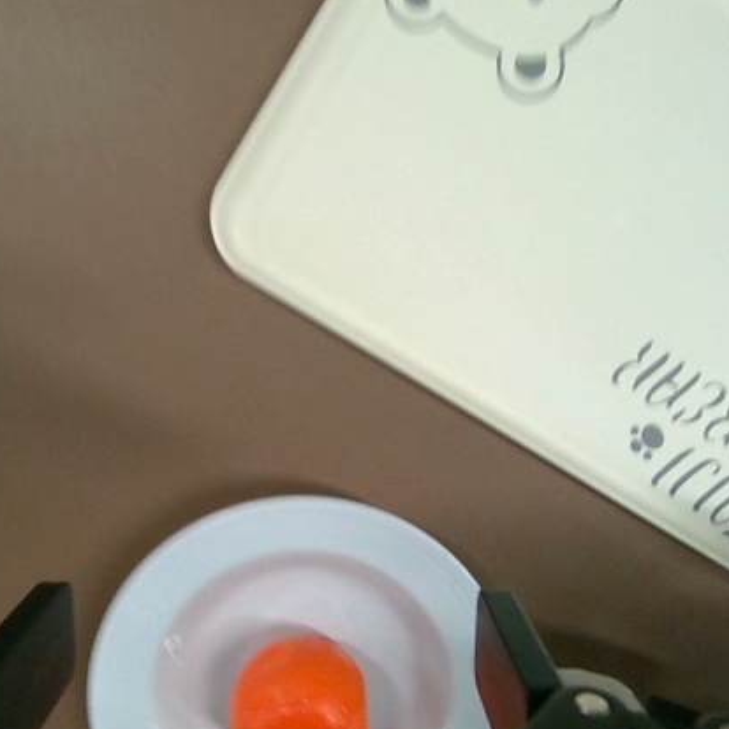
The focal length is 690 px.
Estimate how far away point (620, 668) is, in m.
0.39
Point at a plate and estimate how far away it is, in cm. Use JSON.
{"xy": [265, 571], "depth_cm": 36.6}
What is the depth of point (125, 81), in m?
0.35
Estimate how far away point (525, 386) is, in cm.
36.5
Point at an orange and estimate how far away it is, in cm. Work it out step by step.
Position in the image: (300, 714)
Opposite edges: (229, 709), (365, 709)
Span in pixels = 365 − 229 = 136 px
Physical span ≈ 7.0 cm
Distance from the camera = focal length × physical span ÷ span in pixels = 690 × 7.0 ÷ 136 = 35.5 cm
